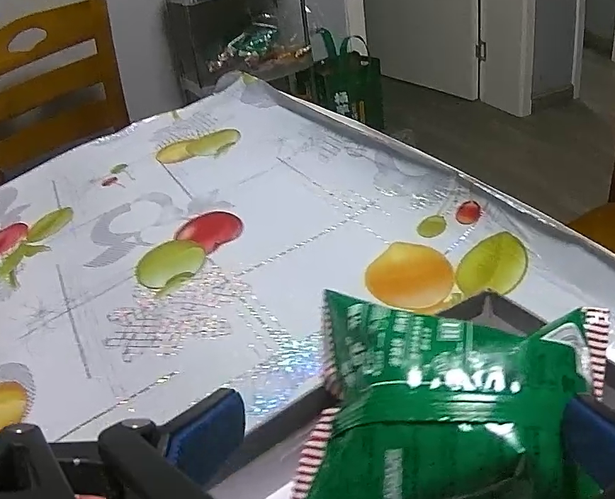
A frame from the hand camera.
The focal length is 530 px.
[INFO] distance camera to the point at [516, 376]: 16 centimetres
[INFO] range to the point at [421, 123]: 231 centimetres
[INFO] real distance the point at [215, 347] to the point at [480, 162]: 185 centimetres
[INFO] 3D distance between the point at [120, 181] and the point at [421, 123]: 200 centimetres
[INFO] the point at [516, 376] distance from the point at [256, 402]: 15 centimetres
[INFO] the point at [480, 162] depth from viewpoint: 196 centimetres
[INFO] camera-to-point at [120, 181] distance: 50 centimetres
